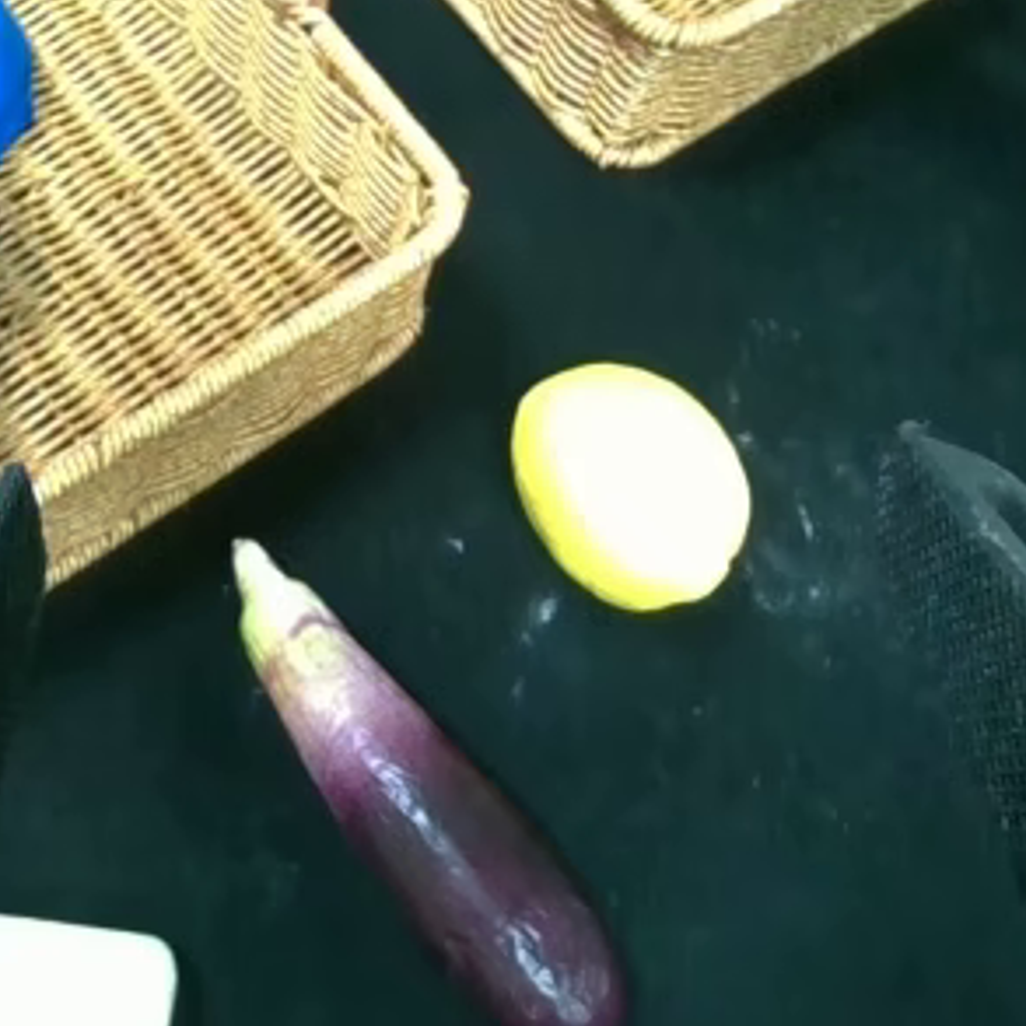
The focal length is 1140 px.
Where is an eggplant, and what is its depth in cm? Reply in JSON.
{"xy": [439, 831], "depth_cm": 30.3}
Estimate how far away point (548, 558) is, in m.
0.375
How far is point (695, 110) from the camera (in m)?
0.425
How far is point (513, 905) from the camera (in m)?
0.297
